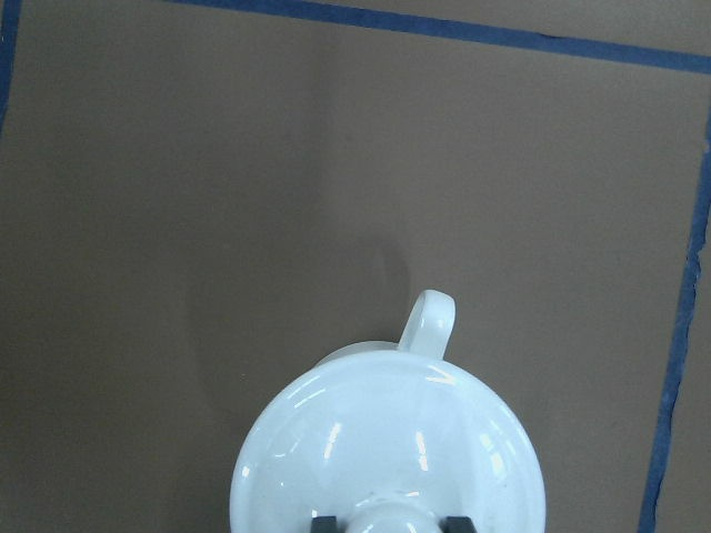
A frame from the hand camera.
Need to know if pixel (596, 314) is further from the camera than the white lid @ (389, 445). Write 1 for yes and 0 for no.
1
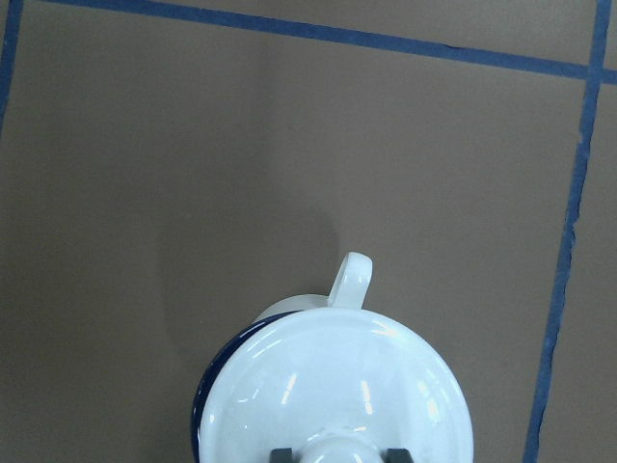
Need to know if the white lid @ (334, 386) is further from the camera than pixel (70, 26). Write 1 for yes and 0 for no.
0
